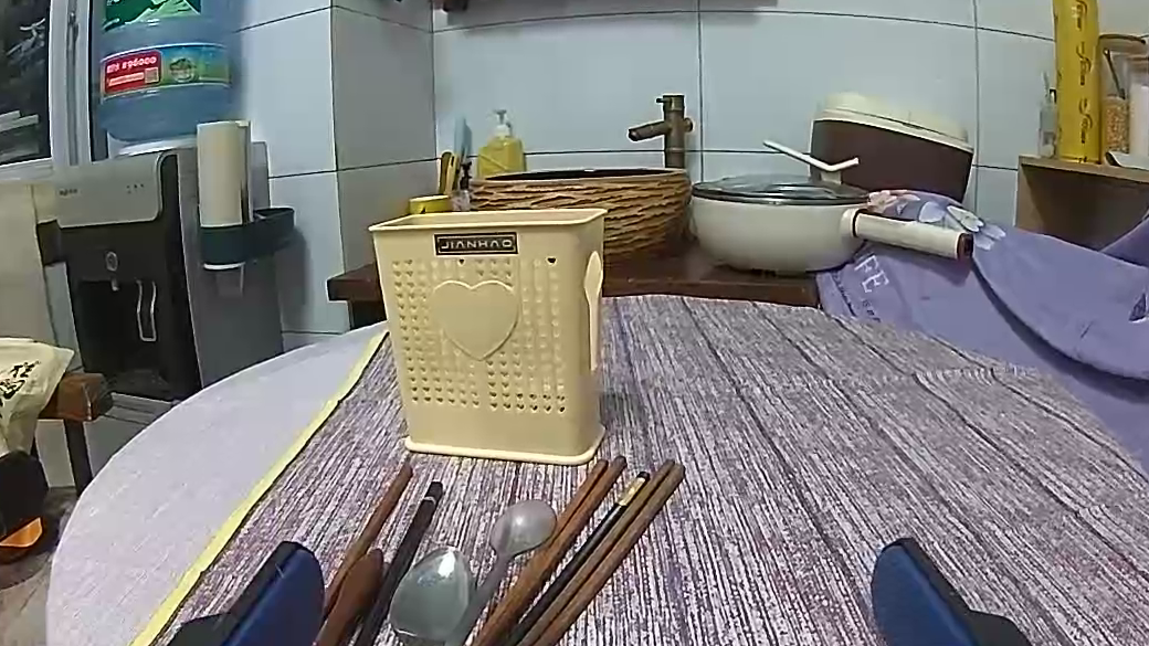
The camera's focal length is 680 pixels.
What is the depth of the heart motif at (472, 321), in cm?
43.5
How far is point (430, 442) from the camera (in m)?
0.455
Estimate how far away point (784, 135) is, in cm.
131.4
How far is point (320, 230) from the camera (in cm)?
115.1
